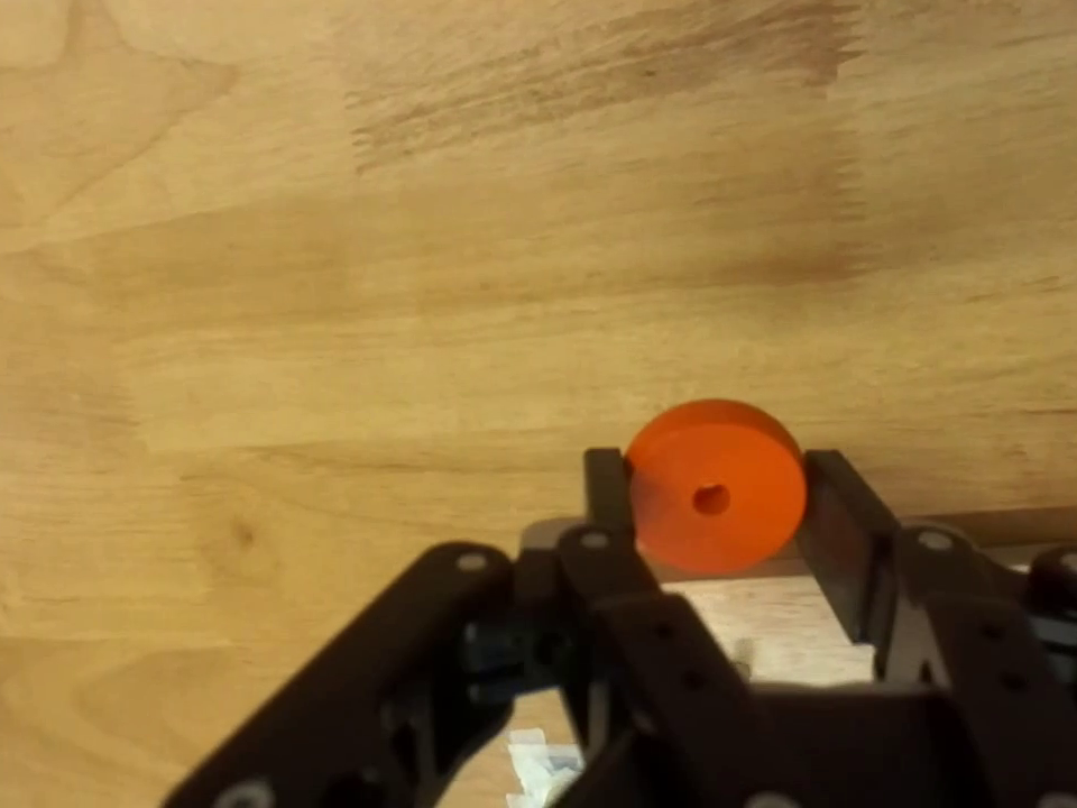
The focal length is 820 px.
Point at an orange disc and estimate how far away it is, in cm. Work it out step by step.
Pixel: (717, 469)
Edges: (704, 401), (731, 571)
Size in the image = √((731 − 704)² + (571 − 401)²) = 172 px
True size ≈ 3.5 cm
Distance from the camera = focal length × true size / size in the image = 820 × 3.5 / 172 = 16.7 cm
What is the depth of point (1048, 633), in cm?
11.5
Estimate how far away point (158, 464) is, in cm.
29.6
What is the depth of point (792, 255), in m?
0.201
